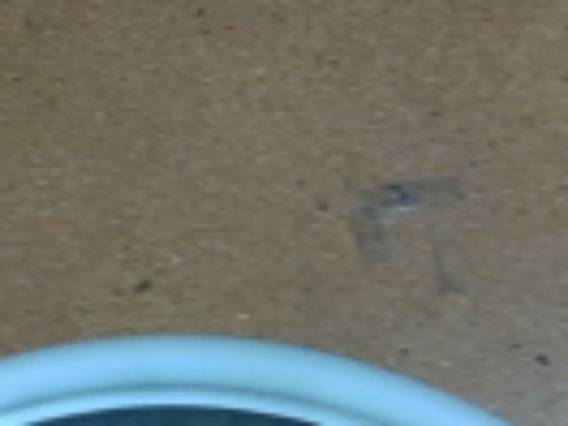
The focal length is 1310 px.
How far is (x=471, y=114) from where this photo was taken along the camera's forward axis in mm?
526

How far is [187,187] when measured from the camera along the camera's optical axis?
0.513 metres

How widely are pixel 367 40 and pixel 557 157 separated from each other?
8.6 cm

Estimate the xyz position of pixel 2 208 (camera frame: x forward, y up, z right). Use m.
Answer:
(0.508, 0.002, -0.110)

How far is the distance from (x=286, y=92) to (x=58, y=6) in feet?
0.325

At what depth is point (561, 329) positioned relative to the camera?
0.500m

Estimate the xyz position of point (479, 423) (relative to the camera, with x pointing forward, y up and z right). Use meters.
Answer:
(0.299, -0.047, 0.044)

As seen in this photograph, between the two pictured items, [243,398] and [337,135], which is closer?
[243,398]

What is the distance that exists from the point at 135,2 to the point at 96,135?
0.193 ft

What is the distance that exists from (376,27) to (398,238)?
8.7 centimetres

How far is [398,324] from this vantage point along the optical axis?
498 millimetres

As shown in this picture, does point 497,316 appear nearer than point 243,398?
No

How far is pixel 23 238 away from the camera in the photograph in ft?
1.654

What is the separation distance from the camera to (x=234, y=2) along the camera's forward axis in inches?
21.20

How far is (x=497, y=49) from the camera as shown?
535 millimetres

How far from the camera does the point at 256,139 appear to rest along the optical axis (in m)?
0.520

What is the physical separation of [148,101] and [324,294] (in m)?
0.105

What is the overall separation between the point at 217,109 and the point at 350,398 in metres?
0.240

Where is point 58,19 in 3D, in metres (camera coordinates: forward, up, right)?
(0.534, 0.078, -0.091)

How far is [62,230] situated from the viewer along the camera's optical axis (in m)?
0.506
